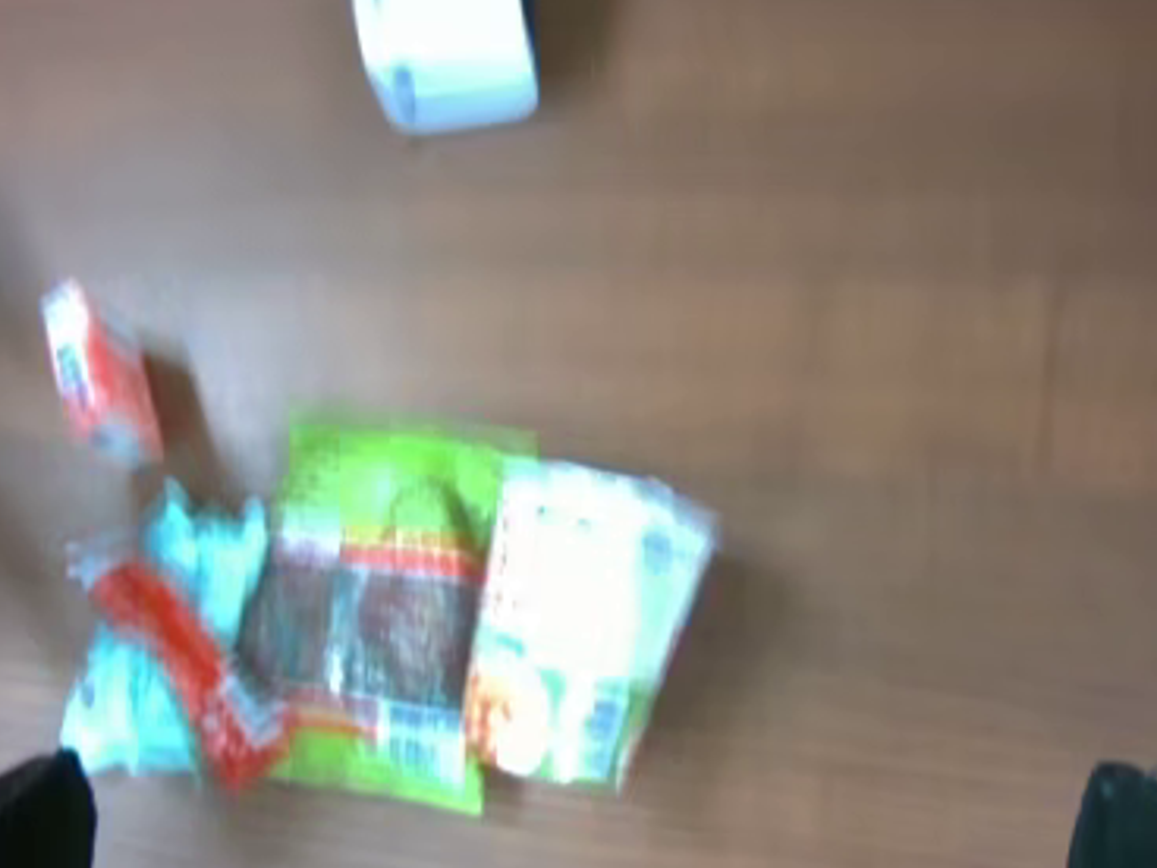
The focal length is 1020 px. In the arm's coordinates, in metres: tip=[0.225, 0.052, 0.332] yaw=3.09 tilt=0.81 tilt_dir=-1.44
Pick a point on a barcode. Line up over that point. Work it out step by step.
Barcode: at (419, 734)
Where the gripper would land: (747, 824)
Error right in the picture ≈ -0.132 m
Error up in the picture ≈ 0.034 m
Picture right, in the arm's axes = (cos(yaw), sin(yaw)) = (cos(3.09), sin(3.09)) = (-0.999, 0.052)
Picture up, in the arm's axes = (-sin(yaw), cos(yaw)) = (-0.052, -0.999)
Move = error right × picture right + error up × picture up = -0.132 × (-0.999, 0.052) + 0.034 × (-0.052, -0.999) = (0.130, -0.041) m
New position = tip + move = (0.225, 0.052) + (0.130, -0.041) = (0.355, 0.011) m
Length of the move = √(0.130² + (-0.041)²) = 0.136 m
Lined up before the move (within 0.02 m)? 0.136 ≥ 0.02, so no
